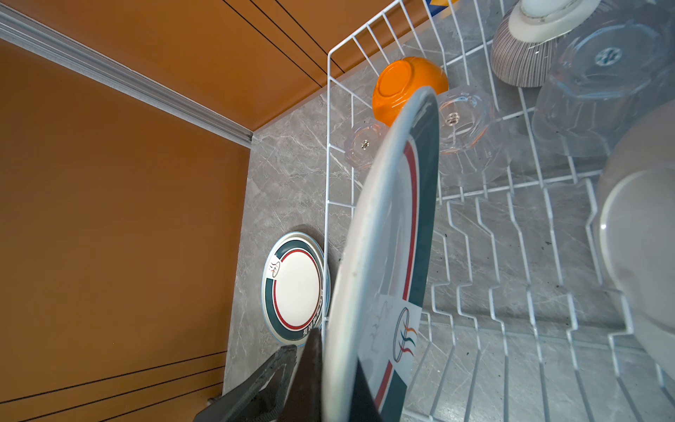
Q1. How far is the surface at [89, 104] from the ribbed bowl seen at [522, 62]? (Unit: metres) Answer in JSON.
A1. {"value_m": 0.800}

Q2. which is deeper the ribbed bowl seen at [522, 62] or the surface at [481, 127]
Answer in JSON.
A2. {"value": "ribbed bowl seen at [522, 62]"}

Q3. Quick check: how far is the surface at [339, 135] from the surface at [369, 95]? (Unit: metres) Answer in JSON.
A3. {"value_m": 0.095}

